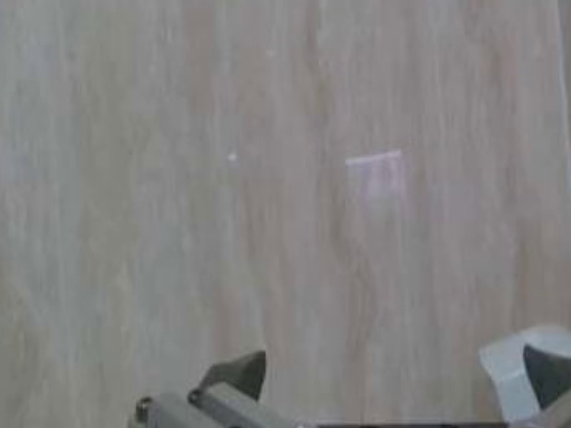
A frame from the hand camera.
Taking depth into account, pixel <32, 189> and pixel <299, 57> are 34 centimeters apart.
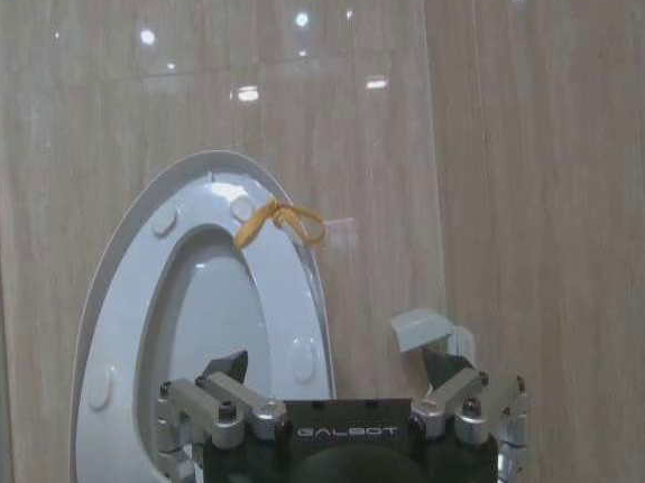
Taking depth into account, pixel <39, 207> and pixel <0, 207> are 10 centimeters apart.
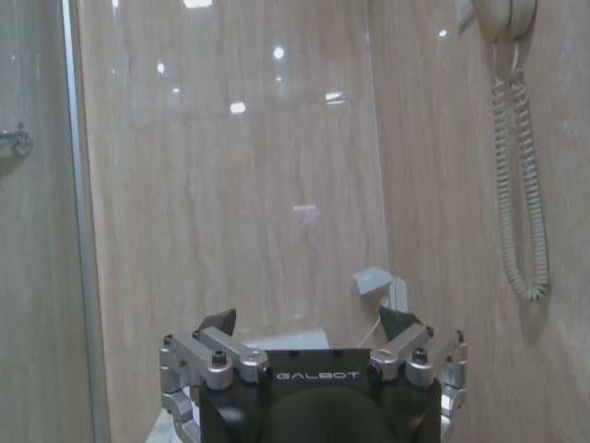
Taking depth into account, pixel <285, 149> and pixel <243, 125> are 17 centimeters apart.
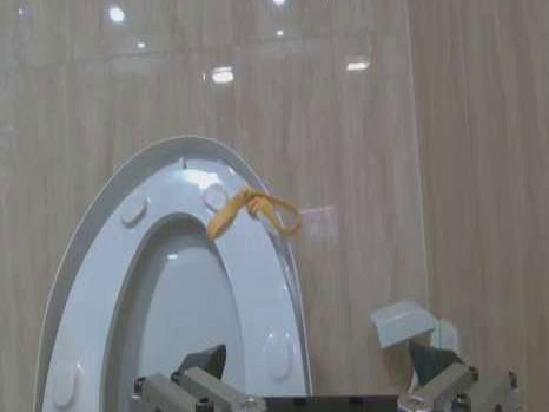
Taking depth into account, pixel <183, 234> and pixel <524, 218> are 50 centimeters apart.
